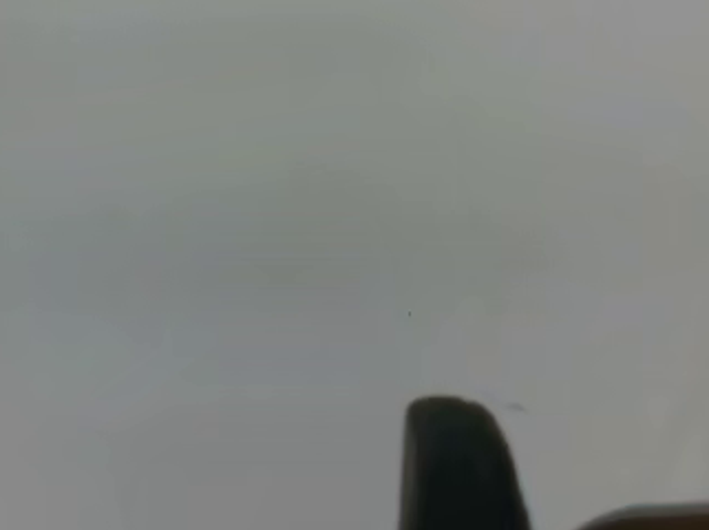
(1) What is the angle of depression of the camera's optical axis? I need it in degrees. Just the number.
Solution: 70
